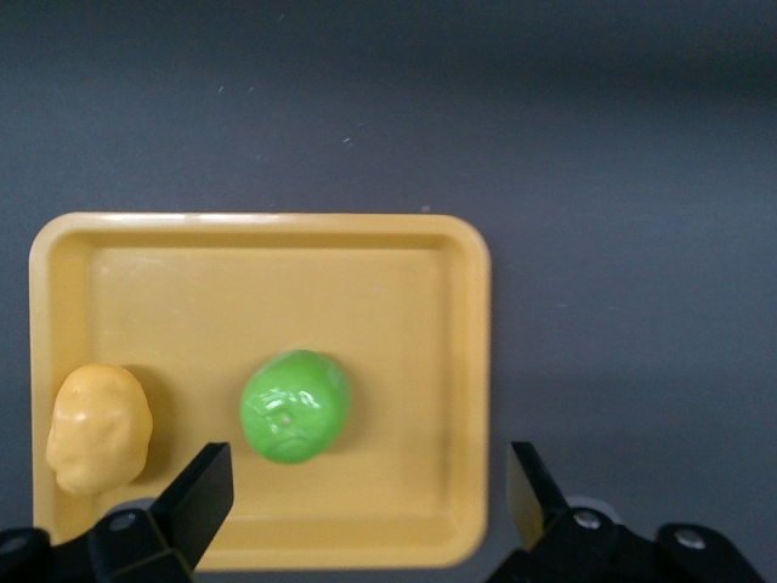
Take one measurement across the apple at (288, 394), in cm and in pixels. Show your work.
Physical size ≈ 7.4 cm
Endpoints: (271, 359), (318, 454)
Apparent size = sqrt((318 - 271)^2 + (454 - 359)^2) = 106 px
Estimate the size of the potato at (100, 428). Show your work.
Physical size ≈ 9.2 cm
Endpoints: (89, 496), (112, 366)
Apparent size = sqrt((112 - 89)^2 + (496 - 366)^2) = 132 px
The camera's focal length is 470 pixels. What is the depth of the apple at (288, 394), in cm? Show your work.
Distance = focal length * physical size / apparent size = 470 * 7.4 / 106 = 32.8 cm
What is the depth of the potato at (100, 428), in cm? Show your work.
Distance = focal length * physical size / apparent size = 470 * 9.2 / 132 = 32.8 cm
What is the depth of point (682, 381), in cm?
39.0
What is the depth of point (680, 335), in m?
0.388
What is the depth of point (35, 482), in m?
0.338
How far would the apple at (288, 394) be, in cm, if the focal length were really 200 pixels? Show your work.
Distance = focal length * physical size / apparent size = 200 * 7.4 / 106 = 14.0 cm
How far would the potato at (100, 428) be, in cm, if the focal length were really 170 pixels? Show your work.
Distance = focal length * physical size / apparent size = 170 * 9.2 / 132 = 11.8 cm
